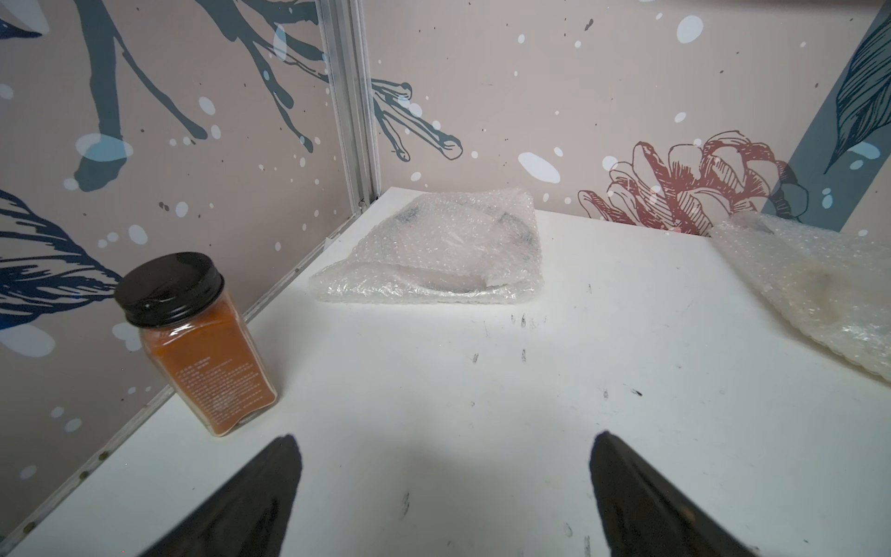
Operator: How far apart are the jaw tips and the orange spice jar?
Robot: My estimate: 14.9 centimeters.
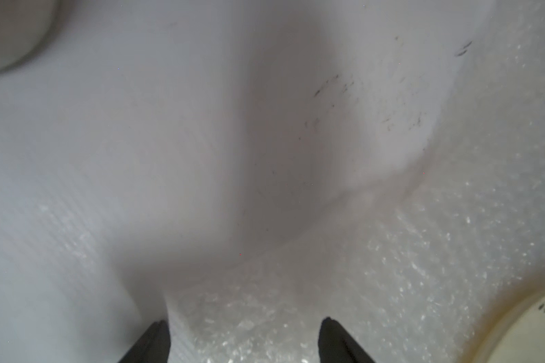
Operator: How far apart are the jaw tips and the bubble wrap at 271,355?
Robot: My estimate: 3.7 centimeters.
